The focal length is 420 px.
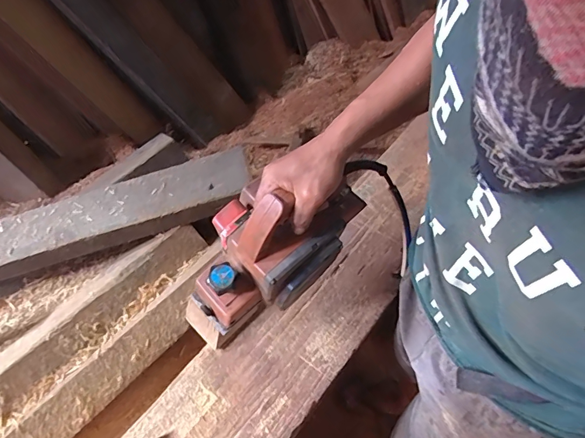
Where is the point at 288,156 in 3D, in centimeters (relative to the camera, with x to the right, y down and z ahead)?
(-0.5, -7.4, 49.5)

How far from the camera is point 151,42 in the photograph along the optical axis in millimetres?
1226

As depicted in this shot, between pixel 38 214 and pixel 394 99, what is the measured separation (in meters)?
0.747

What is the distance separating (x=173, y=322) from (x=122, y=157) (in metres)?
0.556

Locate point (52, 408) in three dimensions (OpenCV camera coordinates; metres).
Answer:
(-0.402, 0.318, 0.697)

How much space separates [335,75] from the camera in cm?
134.8

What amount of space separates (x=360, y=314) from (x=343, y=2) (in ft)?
3.772

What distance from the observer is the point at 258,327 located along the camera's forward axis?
709 millimetres

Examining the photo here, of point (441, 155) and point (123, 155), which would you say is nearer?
point (441, 155)

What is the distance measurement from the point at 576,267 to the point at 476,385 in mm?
278

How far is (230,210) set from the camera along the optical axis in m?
0.565

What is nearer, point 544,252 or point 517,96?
point 517,96

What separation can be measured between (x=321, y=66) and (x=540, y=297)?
49.50 inches

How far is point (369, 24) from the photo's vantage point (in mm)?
1448

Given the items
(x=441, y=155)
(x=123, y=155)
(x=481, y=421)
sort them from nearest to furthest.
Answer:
(x=441, y=155)
(x=481, y=421)
(x=123, y=155)

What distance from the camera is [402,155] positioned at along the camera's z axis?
2.910 ft

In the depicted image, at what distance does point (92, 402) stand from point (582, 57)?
829 millimetres

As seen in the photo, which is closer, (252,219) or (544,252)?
(544,252)

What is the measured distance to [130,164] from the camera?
99.2cm

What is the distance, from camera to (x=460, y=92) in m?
0.300

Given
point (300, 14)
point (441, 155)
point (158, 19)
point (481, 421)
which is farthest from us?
point (300, 14)

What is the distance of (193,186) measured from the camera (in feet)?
2.674

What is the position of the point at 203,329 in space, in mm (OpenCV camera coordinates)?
(-156, 193, 730)
